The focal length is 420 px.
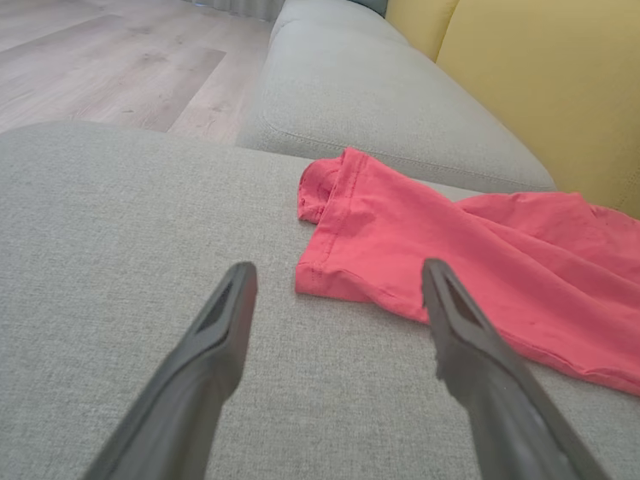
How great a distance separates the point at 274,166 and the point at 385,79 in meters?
0.546

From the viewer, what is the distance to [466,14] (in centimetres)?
134.7

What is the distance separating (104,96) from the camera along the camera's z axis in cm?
142.4

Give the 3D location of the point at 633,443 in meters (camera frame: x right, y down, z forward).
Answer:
(0.183, 0.119, 0.230)

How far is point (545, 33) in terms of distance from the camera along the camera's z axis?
901mm

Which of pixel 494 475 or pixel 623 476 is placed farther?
pixel 623 476

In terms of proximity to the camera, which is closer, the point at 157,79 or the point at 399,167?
the point at 399,167

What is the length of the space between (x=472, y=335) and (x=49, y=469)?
7.27 inches

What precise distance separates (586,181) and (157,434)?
0.823 m

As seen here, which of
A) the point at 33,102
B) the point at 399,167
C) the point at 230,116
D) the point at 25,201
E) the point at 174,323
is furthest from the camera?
the point at 230,116

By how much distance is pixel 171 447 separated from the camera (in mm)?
62

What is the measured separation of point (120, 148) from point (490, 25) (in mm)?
1151

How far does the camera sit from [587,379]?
10.07 inches

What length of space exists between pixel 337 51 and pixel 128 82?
937 millimetres

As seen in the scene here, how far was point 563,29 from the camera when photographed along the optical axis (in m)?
0.846

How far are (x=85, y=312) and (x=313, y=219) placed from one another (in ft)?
0.563

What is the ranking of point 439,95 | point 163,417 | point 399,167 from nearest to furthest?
1. point 163,417
2. point 399,167
3. point 439,95

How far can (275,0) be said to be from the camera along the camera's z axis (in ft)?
10.870

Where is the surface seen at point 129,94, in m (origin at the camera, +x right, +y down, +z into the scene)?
(-0.668, -0.512, 1.476)

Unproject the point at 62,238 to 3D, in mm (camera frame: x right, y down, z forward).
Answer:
(-168, -1, 276)

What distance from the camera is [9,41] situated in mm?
1655

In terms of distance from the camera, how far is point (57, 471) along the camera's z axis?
17.1cm

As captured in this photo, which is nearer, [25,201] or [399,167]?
[25,201]
